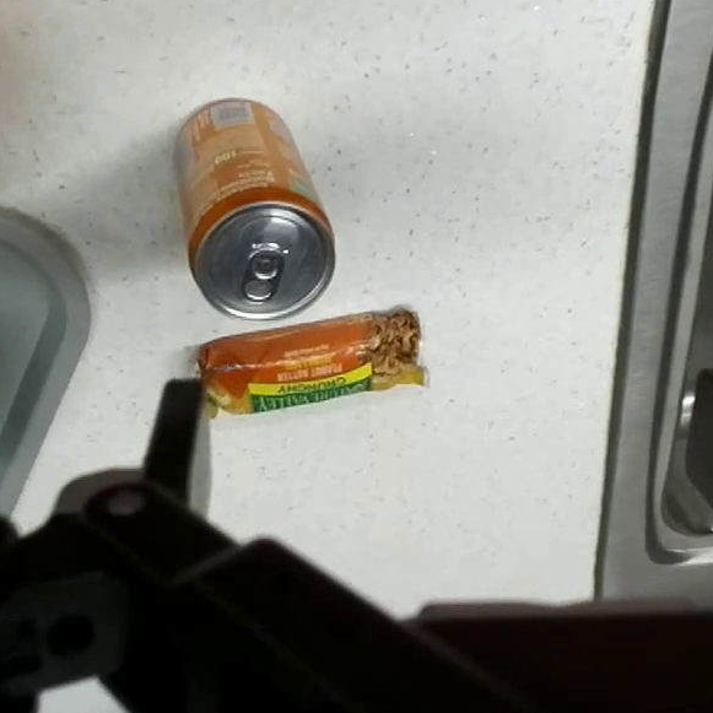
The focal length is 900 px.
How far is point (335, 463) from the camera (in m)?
0.548
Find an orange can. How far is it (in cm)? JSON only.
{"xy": [254, 219], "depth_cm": 32.9}
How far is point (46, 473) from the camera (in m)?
0.515
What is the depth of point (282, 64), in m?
0.404
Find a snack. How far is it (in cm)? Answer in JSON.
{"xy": [308, 363], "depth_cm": 46.9}
